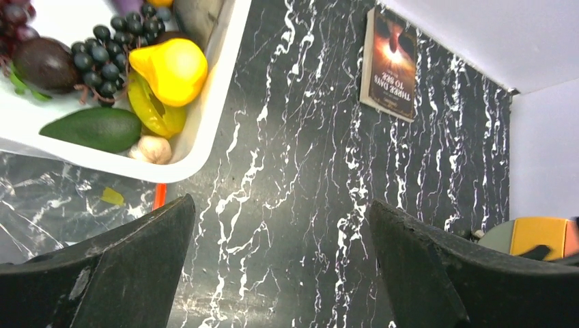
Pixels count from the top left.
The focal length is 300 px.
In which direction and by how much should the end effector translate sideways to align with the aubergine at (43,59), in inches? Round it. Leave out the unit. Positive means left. 10
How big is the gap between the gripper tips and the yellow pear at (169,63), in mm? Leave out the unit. 238
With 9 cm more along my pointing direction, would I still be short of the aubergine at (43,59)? yep
